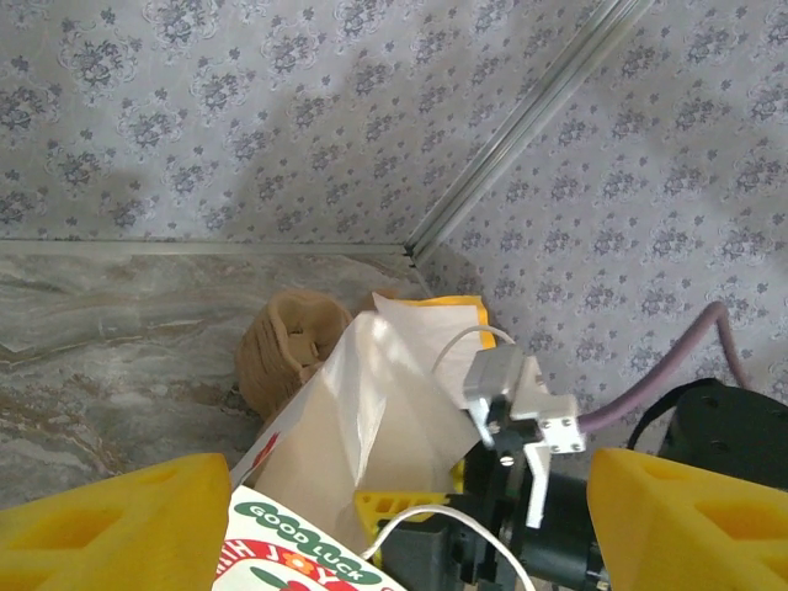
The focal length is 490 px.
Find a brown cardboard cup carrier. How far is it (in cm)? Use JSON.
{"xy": [286, 362], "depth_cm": 47.1}
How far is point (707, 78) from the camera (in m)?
0.631
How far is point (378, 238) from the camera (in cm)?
93.3
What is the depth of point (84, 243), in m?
0.586
